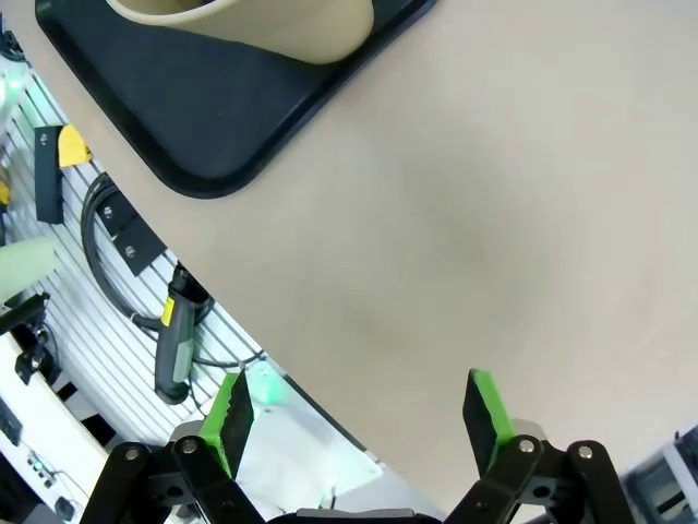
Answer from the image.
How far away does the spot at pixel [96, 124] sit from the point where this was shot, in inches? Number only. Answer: 10.6
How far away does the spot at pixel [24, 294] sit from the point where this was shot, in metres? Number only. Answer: 0.543
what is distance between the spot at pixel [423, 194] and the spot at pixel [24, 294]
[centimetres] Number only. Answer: 71.2
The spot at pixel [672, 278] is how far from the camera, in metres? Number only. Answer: 0.232
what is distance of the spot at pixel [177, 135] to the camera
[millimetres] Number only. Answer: 260
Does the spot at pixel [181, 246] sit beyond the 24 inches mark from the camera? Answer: No
